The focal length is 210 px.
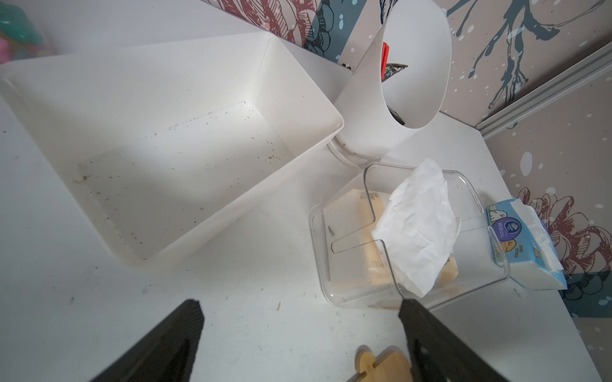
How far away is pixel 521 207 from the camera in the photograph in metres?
0.42

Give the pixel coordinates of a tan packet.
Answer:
(351,231)

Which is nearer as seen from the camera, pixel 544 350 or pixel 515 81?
pixel 544 350

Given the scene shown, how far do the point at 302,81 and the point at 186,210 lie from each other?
0.18 meters

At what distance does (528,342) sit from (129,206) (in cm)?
61.6

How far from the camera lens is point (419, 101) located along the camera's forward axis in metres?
0.31

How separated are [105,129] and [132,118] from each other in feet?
0.07

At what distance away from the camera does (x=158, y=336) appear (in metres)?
0.07

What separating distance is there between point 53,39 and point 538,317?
828 millimetres

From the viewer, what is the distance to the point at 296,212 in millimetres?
266

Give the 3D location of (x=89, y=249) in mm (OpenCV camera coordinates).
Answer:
(-168, 47, 170)

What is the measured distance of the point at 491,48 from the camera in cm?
52.4

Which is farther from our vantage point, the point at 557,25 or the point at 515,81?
the point at 515,81

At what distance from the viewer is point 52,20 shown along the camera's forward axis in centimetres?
23.0

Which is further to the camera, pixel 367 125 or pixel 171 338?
pixel 367 125

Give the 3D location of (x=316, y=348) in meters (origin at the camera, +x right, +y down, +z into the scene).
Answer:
(0.014, 0.151, 0.214)

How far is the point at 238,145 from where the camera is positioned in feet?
0.88

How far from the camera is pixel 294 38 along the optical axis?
1.477 ft
